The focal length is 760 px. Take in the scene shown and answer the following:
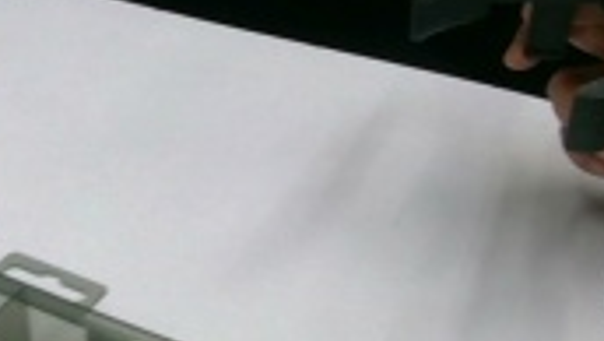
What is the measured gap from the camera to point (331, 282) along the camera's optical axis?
33.5cm

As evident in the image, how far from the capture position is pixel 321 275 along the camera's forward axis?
339mm

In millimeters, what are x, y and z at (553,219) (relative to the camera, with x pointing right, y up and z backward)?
(128, -26, -402)

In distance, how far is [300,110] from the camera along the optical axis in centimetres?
47.0

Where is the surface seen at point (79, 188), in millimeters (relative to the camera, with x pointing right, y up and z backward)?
(-111, -9, -371)

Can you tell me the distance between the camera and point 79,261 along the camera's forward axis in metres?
0.324

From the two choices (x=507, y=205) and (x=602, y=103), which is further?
(x=507, y=205)

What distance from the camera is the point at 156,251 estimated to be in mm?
337

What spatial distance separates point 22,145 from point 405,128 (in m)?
0.221

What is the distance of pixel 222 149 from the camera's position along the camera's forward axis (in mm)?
419

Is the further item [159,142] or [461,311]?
[159,142]

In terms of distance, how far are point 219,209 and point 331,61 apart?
7.83 inches

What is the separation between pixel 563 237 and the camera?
389mm

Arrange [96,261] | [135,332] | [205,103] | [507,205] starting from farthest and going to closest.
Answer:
[205,103], [507,205], [96,261], [135,332]

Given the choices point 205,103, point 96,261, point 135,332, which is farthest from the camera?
point 205,103

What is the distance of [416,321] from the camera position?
32.1 cm

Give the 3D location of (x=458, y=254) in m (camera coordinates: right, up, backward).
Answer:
(0.073, -0.040, -0.366)

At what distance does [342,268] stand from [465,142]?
0.502 ft

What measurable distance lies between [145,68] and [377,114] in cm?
15.2

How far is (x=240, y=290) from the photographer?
1.061 feet

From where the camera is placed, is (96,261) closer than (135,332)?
No

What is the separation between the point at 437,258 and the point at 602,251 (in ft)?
0.287

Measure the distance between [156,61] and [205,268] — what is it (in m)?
0.215
